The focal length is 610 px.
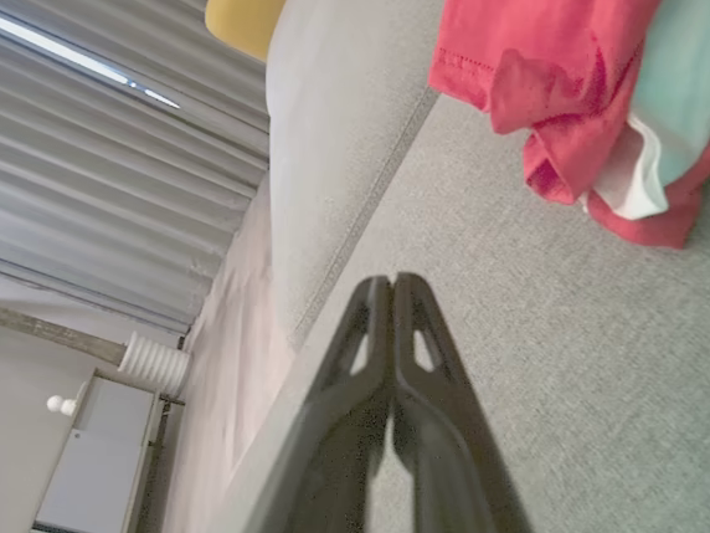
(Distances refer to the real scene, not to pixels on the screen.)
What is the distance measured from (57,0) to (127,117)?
0.70 metres

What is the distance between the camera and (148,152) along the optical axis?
372.2cm

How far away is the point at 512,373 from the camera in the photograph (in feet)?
0.69

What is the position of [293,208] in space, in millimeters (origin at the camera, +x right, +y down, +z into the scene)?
(-76, -74, 767)

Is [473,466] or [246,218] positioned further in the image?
[246,218]

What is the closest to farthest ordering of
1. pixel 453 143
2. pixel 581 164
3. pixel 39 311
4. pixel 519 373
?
pixel 581 164 < pixel 519 373 < pixel 453 143 < pixel 39 311

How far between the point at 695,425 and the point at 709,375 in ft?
0.04

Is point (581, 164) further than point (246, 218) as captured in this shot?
No

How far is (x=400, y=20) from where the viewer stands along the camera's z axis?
640mm

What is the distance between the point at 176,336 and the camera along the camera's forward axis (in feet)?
14.00

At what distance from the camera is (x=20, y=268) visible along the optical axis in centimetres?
393.1

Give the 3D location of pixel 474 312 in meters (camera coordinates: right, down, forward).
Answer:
(0.048, 0.018, 0.243)

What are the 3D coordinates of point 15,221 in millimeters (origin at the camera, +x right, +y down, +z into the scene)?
(-2067, -276, 3800)

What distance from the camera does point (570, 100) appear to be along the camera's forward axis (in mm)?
159

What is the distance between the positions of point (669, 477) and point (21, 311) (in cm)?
389.9

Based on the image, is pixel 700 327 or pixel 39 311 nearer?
pixel 700 327

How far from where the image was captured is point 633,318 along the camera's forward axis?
0.17 meters

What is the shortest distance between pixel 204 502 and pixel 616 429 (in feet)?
7.15

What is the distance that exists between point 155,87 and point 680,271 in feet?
12.35

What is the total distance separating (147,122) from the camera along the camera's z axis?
11.950 ft

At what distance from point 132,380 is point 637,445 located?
3297 millimetres

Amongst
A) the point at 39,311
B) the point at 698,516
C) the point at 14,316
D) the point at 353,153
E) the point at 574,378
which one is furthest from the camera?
the point at 39,311

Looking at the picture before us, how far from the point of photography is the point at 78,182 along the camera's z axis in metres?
3.75
